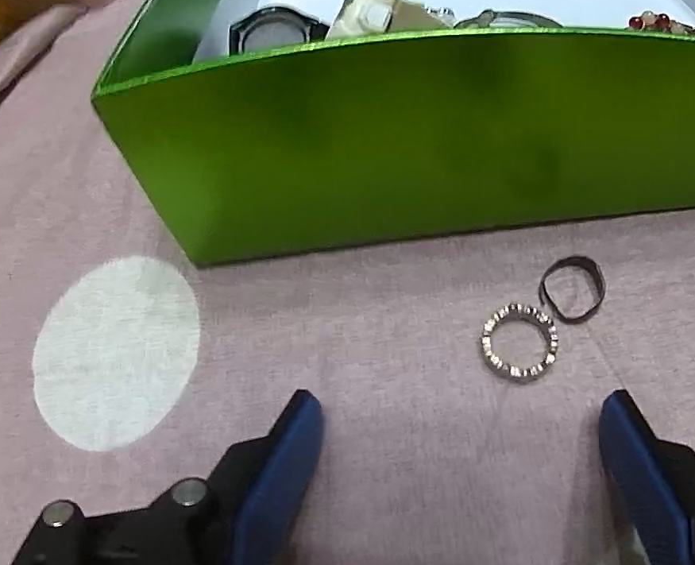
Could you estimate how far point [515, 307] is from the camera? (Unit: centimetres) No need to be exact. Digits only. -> 13
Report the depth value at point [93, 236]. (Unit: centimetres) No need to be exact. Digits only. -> 18
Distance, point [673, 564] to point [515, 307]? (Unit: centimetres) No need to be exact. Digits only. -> 8
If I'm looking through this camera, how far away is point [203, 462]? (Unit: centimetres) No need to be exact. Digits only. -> 13
